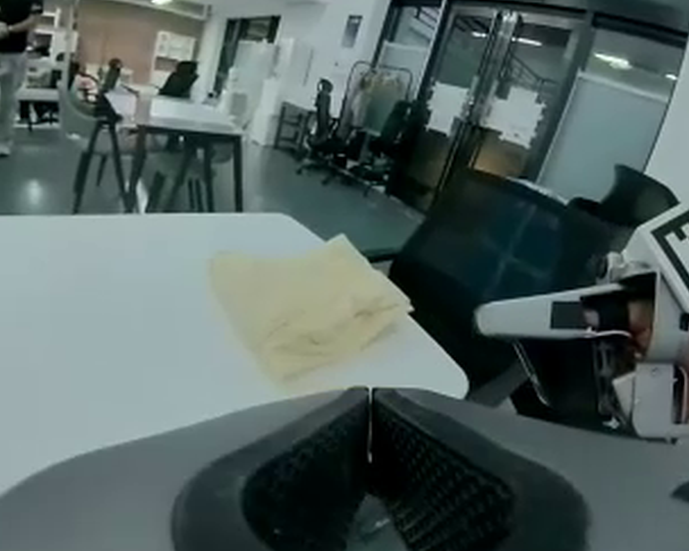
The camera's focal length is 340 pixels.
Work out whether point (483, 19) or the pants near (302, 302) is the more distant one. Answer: Point (483, 19).
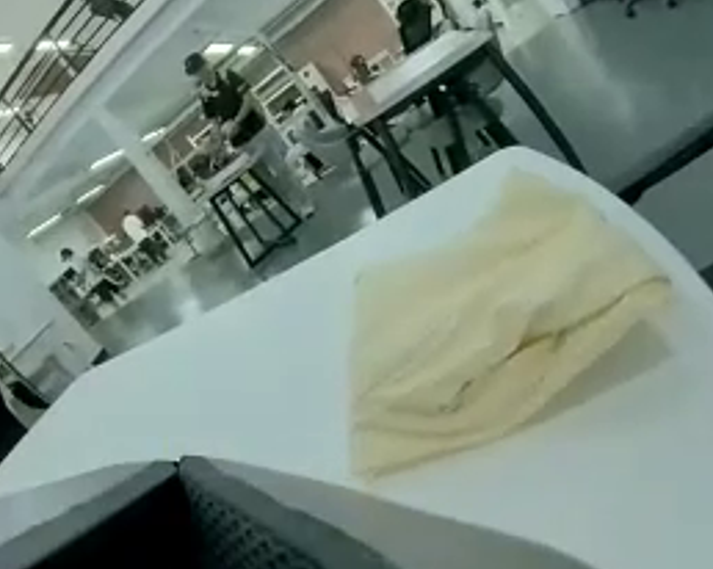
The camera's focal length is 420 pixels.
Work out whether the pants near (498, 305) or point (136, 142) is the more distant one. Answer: Point (136, 142).
